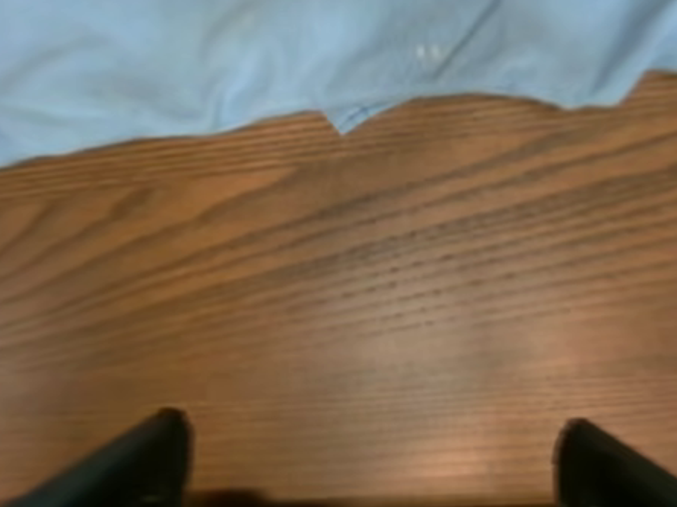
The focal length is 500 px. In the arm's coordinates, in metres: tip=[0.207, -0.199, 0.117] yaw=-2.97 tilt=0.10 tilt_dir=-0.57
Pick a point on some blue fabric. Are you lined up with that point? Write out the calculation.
Blue fabric: at (63, 69)
Where the gripper would land: (397, 225)
Error right in the picture ≈ -0.137 m
Error up in the picture ≈ 0.063 m
Picture right, in the arm's axes = (cos(yaw), sin(yaw)) = (cos(-2.97), sin(-2.97)) = (-0.985, -0.171)
Picture up, in the arm's axes = (-sin(yaw), cos(yaw)) = (0.171, -0.985)
Move = error right × picture right + error up × picture up = -0.137 × (-0.985, -0.171) + 0.063 × (0.171, -0.985) = (0.146, -0.039) m
Goal = tip + move = (0.207, -0.199) + (0.146, -0.039) = (0.353, -0.238) m
Length of the move = √(0.146² + (-0.039)²) = 0.151 m
Lined up (within 0.02 m)? 0.151 ≥ 0.02, so no
